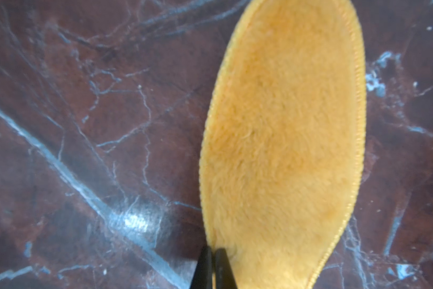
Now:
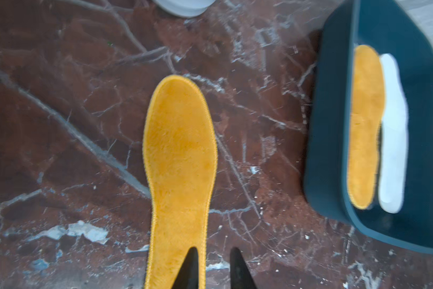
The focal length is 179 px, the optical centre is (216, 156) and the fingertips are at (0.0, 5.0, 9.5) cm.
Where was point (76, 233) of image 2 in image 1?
out of view
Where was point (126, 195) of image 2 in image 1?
[152, 288]
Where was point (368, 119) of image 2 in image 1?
out of view
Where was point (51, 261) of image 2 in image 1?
out of view
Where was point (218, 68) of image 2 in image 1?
[384, 24]
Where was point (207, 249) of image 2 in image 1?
out of view
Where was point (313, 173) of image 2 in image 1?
out of view
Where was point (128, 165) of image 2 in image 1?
[157, 243]
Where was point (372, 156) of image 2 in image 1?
out of view
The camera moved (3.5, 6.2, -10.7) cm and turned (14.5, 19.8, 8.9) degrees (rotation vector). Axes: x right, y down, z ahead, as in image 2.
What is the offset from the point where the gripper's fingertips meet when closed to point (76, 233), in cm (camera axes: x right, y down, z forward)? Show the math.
Same point in image 1: out of view, so can't triangulate
Estimated depth ≈ 15.2 cm
Right of the camera ≈ -11.9 cm
Down from the camera ≈ 6.2 cm
From the fingertips = (right, down, depth) − fingertips = (-11.9, 6.2, 15.2) − (0.0, 5.0, 9.5) = (-11.9, 1.2, 5.7) cm
Between the fingers? no
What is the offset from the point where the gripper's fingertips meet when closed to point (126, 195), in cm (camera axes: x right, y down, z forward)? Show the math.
Same point in image 1: (152, 288)
Lens distortion: small
With the camera's turn undone = (152, 288) rotated by (-14.5, -19.8, -8.9) degrees = (71, 448)
Disparity in y = 448 − 195 = 253 px
Pixels from centre = 448 − 156 = 292 px
Depth = (focal length × move down − pixels from centre × move ahead) ÷ disparity = (179 × 6.2 − 292 × (-10.7)) ÷ 253 = (1109.8 − (-3124.4)) ÷ 253 = 4234.2 ÷ 253 = 16.7 cm
Right of the camera ≈ -8.4 cm
Down from the camera ≈ 3.4 cm
From the fingertips = (right, down, depth) − fingertips = (-8.4, 3.4, 16.7) − (0.0, 5.0, 9.5) = (-8.4, -1.6, 7.2) cm
Between the fingers? no
